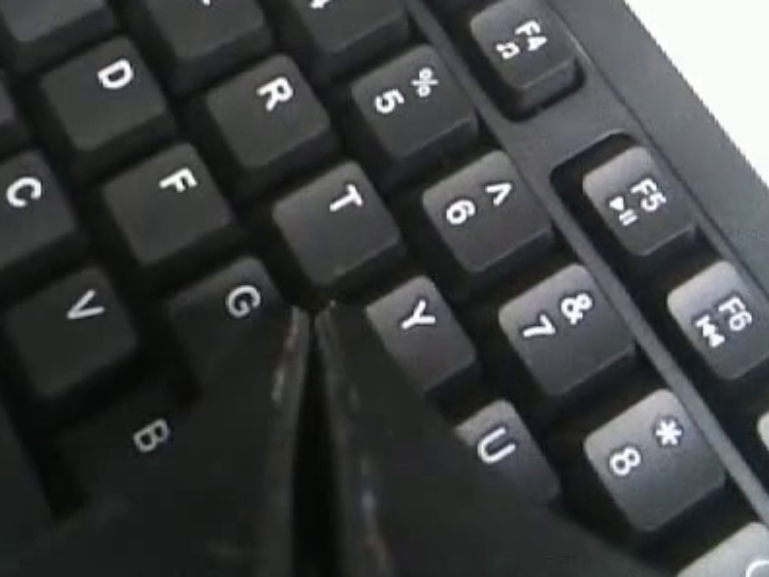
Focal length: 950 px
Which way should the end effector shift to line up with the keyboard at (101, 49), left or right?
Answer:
left
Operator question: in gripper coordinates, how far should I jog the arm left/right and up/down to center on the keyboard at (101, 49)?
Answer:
left: 29 mm, up: 40 mm
